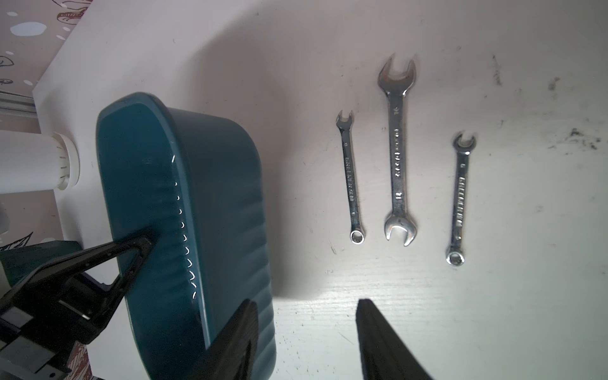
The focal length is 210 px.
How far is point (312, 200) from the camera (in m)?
0.230
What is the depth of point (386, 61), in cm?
18.8
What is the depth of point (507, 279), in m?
0.163
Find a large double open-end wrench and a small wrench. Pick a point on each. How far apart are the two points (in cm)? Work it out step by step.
Large double open-end wrench: at (395, 86), depth ≈ 18.3 cm
Small wrench: at (454, 257), depth ≈ 17.6 cm
Gap across the image ≈ 14.3 cm
Depth gap = 18.3 - 17.6 = 0.7 cm
Straight-line distance = sqrt(gap across the image^2 + depth gap^2) = sqrt(14.3^2 + 0.7^2) = 14.3 cm
